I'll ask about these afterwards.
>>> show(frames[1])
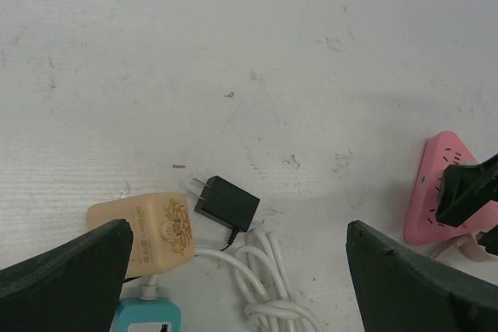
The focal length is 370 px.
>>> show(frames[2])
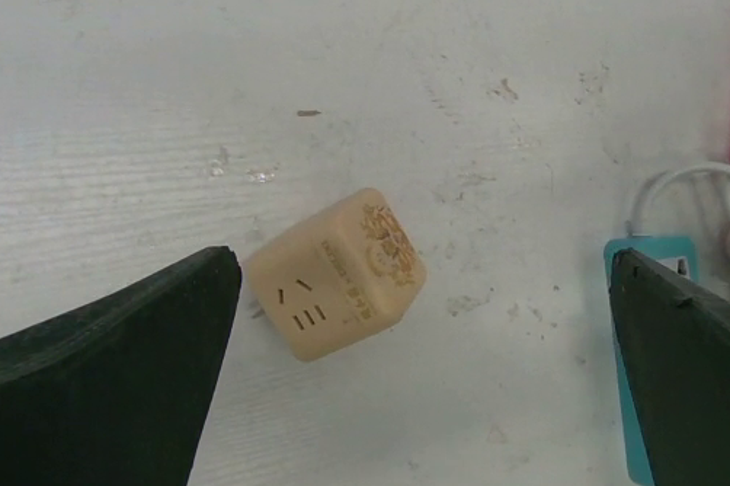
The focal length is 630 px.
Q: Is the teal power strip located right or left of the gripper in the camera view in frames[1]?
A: Left.
